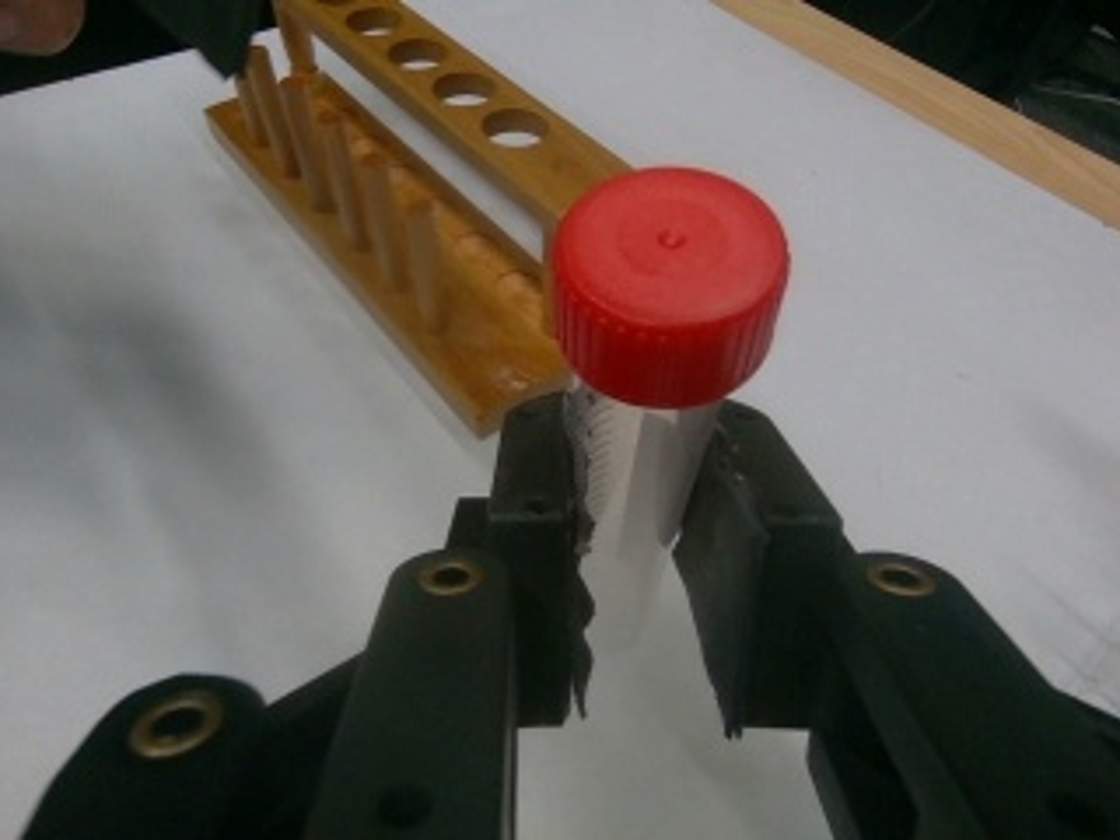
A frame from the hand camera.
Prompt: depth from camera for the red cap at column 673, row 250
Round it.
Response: 6 cm

